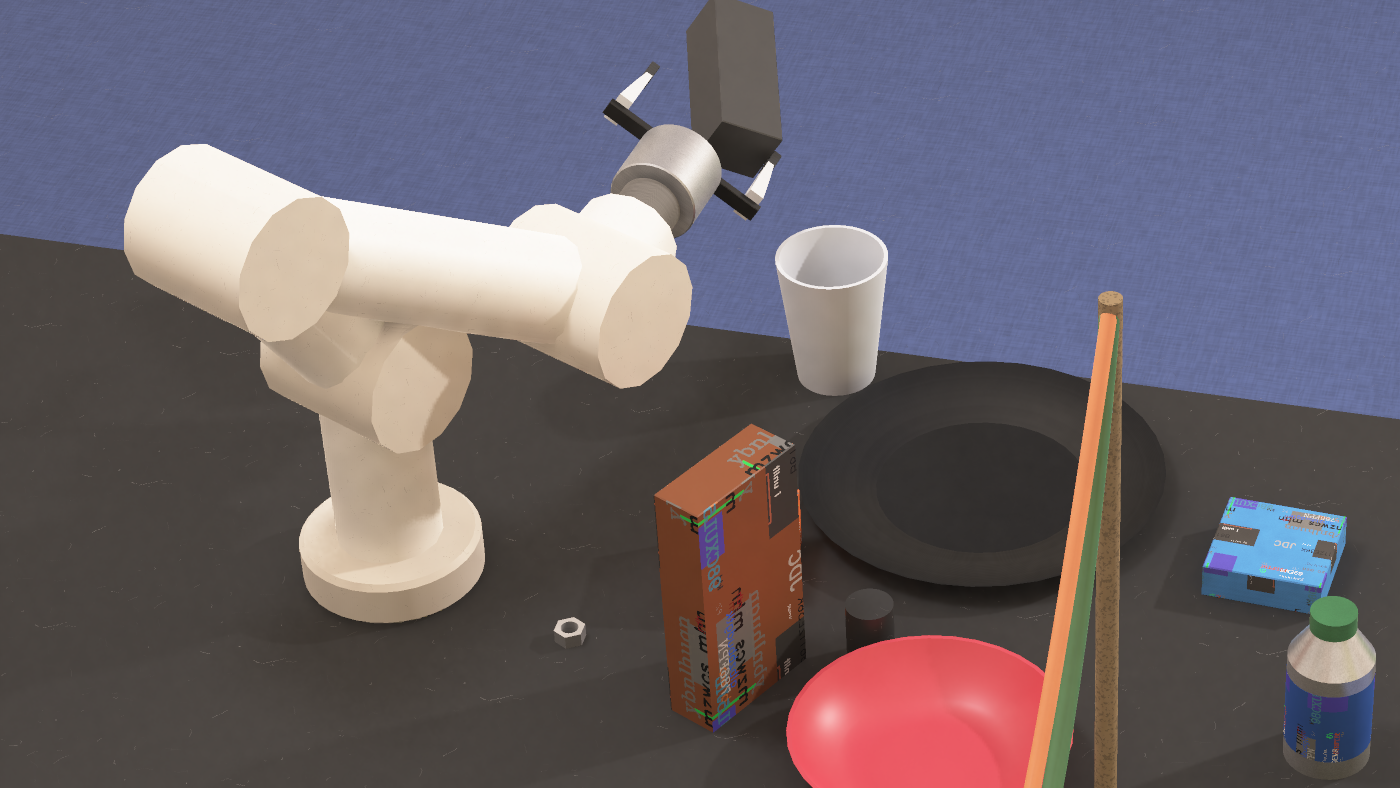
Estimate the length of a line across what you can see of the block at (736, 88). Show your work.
Real size ≈ 6.5 cm
Opposite edges: (689, 92), (777, 85)
Size in pixels = √((777 − 689)² + (92 − 85)²) = 88 px
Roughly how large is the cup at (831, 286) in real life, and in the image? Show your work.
Real size ≈ 12.5 cm
Opposite edges: (831, 225), (831, 395)
Size in pixels = 395 − 225 = 170 px
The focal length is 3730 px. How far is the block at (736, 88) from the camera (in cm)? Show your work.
Distance from the camera = focal length × real size ÷ size in pixels = 3730 × 6.5 ÷ 88 = 275.5 cm
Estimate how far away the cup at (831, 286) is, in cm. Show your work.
Distance from the camera = focal length × real size ÷ size in pixels = 3730 × 12.5 ÷ 170 = 274.3 cm
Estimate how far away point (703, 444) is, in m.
2.724
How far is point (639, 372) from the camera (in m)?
2.548
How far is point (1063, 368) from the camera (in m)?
4.259
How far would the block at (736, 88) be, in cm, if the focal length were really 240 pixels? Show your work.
Distance from the camera = focal length × real size ÷ size in pixels = 240 × 6.5 ÷ 88 = 17.7 cm
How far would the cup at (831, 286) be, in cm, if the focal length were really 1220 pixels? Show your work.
Distance from the camera = focal length × real size ÷ size in pixels = 1220 × 12.5 ÷ 170 = 89.7 cm
